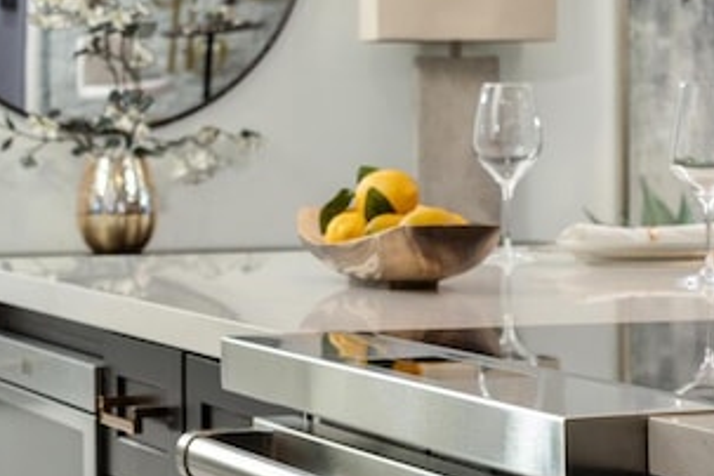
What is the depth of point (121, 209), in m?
5.699
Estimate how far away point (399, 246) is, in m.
3.072
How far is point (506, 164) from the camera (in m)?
2.846
